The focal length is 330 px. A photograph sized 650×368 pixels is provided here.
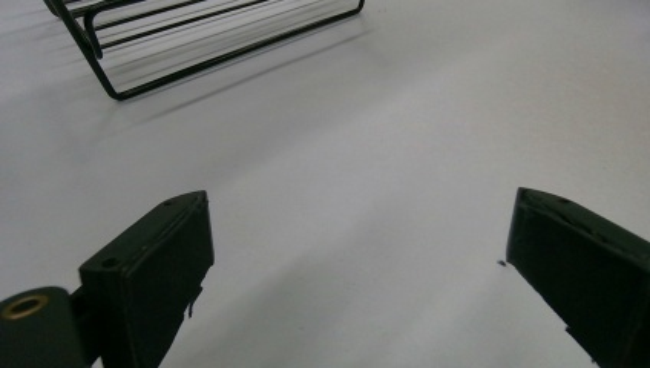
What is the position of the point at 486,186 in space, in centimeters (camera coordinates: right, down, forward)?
(8.7, 0.1, 17.8)

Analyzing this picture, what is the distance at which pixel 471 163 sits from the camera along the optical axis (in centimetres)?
18.7

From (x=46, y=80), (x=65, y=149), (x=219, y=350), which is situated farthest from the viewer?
(x=46, y=80)

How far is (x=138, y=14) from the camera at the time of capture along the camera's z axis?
0.787 ft

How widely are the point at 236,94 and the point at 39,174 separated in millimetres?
108

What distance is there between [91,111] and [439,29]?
25.5 cm

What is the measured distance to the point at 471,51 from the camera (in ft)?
0.835

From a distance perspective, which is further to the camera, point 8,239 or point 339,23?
point 339,23

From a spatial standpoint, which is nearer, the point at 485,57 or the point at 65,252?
the point at 65,252

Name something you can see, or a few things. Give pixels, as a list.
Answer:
- black wire rack (190, 46)

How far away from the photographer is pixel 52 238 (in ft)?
0.469

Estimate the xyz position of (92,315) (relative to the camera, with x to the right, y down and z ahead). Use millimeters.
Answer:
(-43, 24, 61)

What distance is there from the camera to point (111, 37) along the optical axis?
0.227 metres

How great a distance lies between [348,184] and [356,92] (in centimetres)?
7.4

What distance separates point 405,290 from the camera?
14.1 cm

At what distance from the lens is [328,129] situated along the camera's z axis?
194 millimetres

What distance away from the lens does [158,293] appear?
0.224 feet

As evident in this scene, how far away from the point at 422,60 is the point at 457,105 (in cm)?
4.9
